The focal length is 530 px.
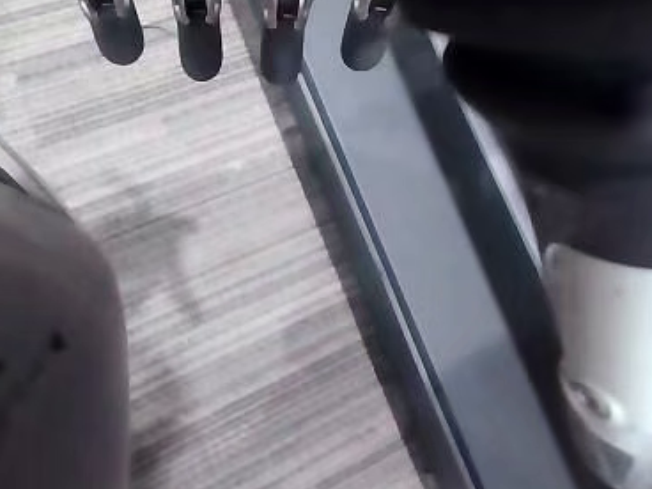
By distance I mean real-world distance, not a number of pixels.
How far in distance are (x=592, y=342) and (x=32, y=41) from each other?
0.62 metres

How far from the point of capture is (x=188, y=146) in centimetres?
59.9

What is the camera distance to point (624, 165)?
0.07 metres

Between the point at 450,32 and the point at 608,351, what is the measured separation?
6.1 cm

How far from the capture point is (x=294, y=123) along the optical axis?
641 mm

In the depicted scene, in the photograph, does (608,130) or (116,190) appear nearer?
(608,130)

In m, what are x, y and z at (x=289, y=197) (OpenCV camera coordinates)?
(-0.042, -0.056, 0.637)

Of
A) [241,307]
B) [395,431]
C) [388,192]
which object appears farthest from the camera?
[395,431]

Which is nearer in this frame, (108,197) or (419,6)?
(419,6)

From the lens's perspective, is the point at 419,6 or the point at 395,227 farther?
the point at 395,227

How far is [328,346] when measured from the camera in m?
0.65

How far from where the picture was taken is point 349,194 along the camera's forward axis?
1.662ft

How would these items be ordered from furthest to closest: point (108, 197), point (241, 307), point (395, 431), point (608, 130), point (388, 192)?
point (395, 431) > point (241, 307) > point (108, 197) > point (388, 192) > point (608, 130)

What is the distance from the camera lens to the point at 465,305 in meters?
0.54

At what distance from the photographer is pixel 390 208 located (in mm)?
518

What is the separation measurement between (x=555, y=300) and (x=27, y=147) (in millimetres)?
575

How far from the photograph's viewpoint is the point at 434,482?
682 mm

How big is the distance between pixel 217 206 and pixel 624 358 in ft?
1.77

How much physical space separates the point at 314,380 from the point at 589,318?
564mm

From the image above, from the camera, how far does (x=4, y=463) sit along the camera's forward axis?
13.9cm

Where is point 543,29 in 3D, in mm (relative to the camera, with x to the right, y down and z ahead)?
(24, -24, 62)

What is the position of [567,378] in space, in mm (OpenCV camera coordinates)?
(45, 25, 112)

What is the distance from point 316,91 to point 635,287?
1.443 feet
